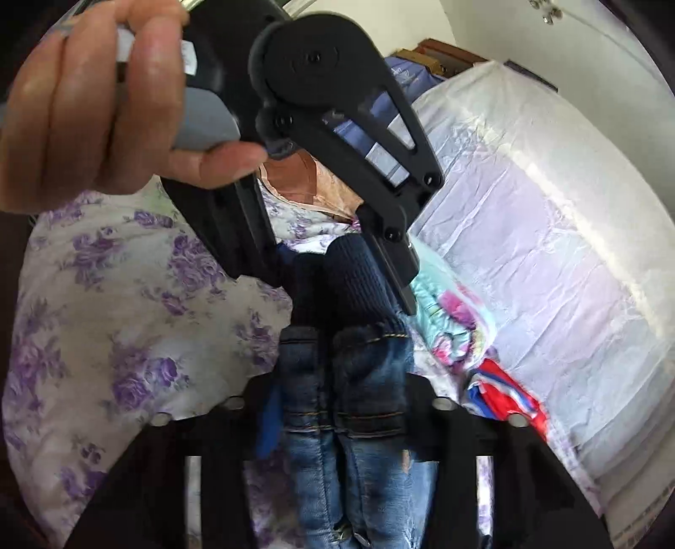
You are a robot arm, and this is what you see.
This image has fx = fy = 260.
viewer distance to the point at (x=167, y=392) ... 10.8cm
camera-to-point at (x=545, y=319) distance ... 67.3cm
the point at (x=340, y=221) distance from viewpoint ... 63.6cm
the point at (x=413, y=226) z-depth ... 95.3cm
